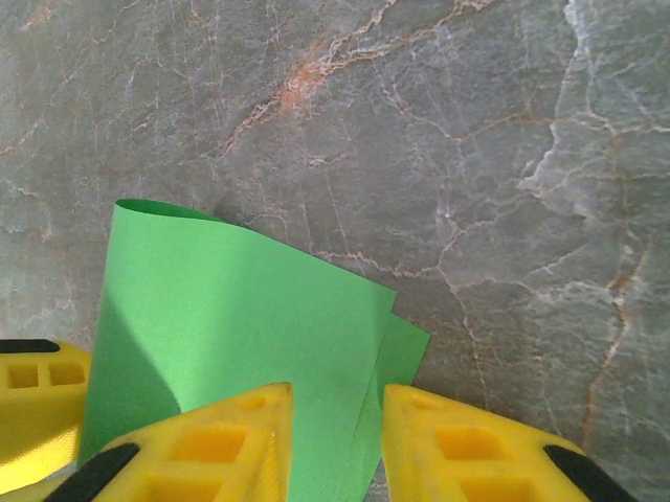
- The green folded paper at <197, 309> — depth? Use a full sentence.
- The green folded paper at <197, 309> has a depth from the camera of 120 mm.
